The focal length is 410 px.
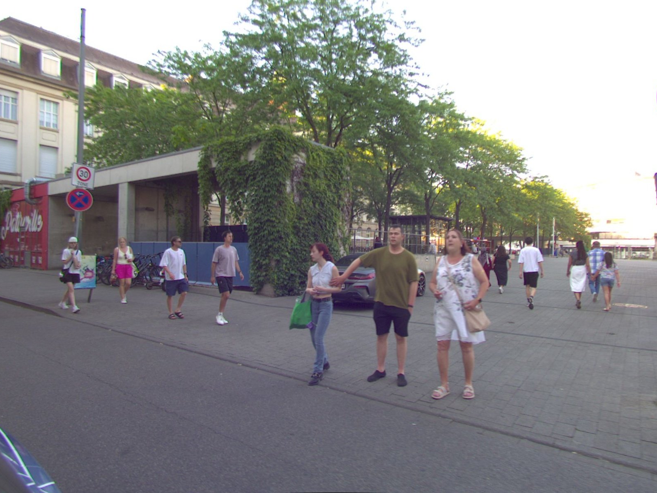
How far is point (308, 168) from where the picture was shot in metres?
13.7

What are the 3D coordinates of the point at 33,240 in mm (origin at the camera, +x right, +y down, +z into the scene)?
(-17997, -326, 25412)

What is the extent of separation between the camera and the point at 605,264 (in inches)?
398

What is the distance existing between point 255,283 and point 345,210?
4.69 m

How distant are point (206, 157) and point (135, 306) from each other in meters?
6.00

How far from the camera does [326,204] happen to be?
14424mm

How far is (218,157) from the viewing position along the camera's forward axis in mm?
13912

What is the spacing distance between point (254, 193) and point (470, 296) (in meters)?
9.53

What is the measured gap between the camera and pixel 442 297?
4.40 m

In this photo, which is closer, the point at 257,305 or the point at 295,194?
the point at 257,305

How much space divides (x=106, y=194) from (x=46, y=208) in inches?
126

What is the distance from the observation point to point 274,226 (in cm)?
1245

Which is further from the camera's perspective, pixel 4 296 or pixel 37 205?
pixel 37 205

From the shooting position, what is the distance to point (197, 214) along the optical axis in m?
21.1

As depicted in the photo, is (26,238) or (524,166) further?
(524,166)

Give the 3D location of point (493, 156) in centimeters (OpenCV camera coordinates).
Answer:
(1569, -831, 3847)

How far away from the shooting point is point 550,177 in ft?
135

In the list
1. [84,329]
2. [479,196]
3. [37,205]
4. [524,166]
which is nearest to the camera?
[84,329]

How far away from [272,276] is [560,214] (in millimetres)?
62872

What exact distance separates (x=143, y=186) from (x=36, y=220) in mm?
11731

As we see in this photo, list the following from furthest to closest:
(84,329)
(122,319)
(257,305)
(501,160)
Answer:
(501,160) > (257,305) > (122,319) > (84,329)

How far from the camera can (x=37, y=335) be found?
7.39 metres

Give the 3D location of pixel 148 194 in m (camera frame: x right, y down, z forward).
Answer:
(-8.51, -2.42, 19.64)
